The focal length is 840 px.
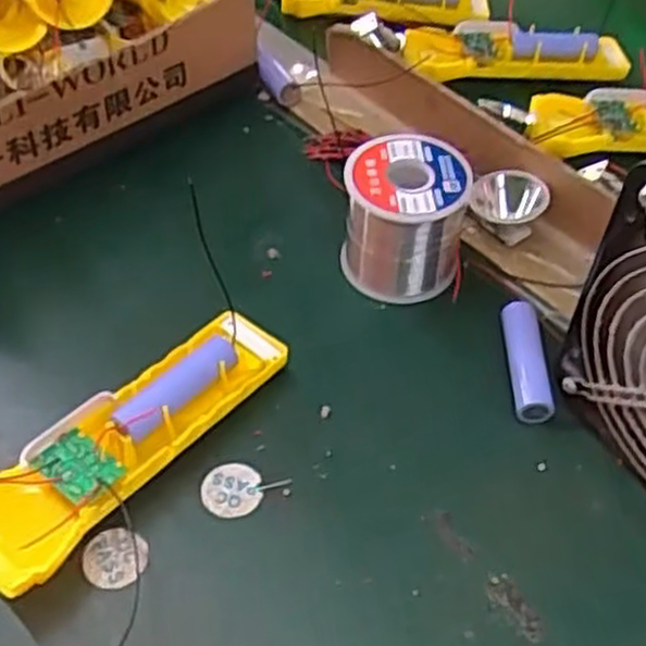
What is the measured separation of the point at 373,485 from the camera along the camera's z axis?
390mm

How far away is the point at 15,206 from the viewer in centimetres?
49.9

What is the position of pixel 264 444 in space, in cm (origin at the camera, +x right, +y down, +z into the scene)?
(-2.8, 5.8, 40.3)

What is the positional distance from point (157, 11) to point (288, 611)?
42.3 cm

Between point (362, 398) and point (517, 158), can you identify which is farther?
point (517, 158)

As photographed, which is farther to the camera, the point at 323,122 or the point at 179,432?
the point at 323,122

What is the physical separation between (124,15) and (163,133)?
10.3 cm

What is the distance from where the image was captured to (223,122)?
1.855 feet

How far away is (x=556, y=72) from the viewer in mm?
598

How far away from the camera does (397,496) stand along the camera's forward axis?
385 millimetres

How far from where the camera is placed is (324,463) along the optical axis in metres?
0.396

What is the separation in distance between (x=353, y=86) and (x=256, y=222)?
11.6 cm

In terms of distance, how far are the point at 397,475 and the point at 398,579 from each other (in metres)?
0.050

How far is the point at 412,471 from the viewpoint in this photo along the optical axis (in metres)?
0.394

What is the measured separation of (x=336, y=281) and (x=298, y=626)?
0.645 feet

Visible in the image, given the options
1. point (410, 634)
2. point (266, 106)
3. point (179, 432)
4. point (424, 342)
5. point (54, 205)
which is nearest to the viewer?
point (410, 634)

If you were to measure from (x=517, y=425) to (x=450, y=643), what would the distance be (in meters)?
0.112

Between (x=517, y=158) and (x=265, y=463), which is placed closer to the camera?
(x=265, y=463)

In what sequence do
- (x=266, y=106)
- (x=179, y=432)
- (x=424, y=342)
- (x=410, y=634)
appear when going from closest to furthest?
(x=410, y=634), (x=179, y=432), (x=424, y=342), (x=266, y=106)

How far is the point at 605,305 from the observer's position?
35.3 cm

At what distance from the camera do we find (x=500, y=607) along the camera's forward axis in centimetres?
35.0

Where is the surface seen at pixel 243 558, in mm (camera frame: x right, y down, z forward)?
(-34, 102, 368)

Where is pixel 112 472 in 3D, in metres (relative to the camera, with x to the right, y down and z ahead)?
(-0.090, 0.064, 0.368)
